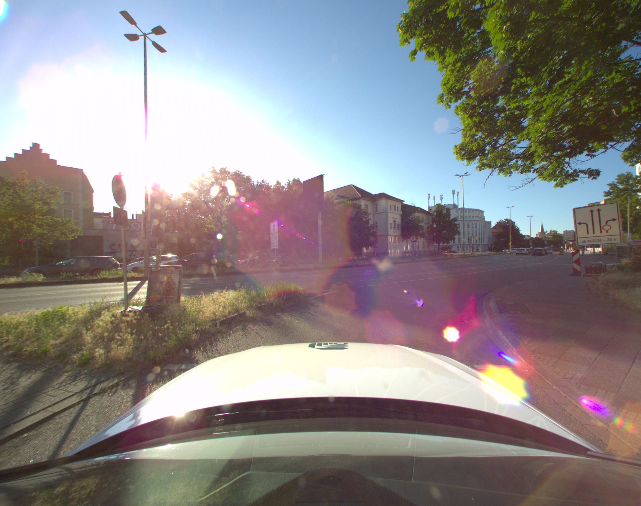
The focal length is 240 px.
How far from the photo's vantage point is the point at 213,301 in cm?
651

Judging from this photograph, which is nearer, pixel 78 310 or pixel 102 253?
pixel 78 310

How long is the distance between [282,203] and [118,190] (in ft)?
114

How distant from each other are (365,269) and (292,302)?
11.4m

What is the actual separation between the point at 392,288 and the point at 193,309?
7317 millimetres

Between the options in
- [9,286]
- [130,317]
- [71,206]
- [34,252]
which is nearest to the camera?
[130,317]

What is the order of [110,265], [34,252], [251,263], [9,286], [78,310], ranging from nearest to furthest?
[78,310]
[9,286]
[110,265]
[251,263]
[34,252]

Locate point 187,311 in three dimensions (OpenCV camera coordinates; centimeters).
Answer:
(-272, 116, 474)

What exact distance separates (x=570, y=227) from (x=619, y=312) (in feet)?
34.5

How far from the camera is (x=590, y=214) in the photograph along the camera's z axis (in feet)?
39.9

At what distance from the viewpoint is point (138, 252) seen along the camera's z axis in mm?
35222

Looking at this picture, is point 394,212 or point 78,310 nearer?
point 78,310

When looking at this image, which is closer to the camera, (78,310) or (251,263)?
(78,310)

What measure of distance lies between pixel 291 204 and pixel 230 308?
3422 centimetres

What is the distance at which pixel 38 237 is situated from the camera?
22578mm

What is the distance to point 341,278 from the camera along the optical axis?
13.0 meters

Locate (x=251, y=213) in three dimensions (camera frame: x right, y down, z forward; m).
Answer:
(-12.22, -6.30, 40.11)

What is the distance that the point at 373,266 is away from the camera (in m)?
20.6

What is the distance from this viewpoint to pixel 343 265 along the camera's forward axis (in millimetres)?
20124

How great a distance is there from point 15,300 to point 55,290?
6.69 feet

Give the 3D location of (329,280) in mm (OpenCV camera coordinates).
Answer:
(240, 1467, 12548)

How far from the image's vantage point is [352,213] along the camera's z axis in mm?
43628

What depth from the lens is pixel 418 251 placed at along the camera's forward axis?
2416 inches
